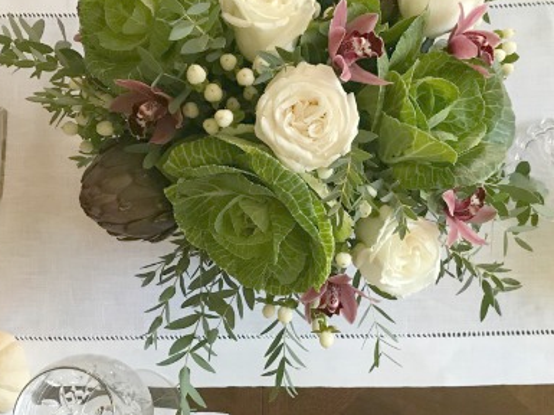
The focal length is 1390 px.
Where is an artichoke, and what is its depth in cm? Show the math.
Position in the image: (127, 196)
Endpoints: (94, 160), (166, 237)
Span in pixels = sqrt((166 - 94)^2 + (237 - 160)^2) = 105 px
Physical span ≈ 7.7 cm
Distance from the camera = focal length * physical span / span in pixels = 1390 * 7.7 / 105 = 101.9 cm
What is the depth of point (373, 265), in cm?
99.8
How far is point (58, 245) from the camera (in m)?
1.261
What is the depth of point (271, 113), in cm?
90.5
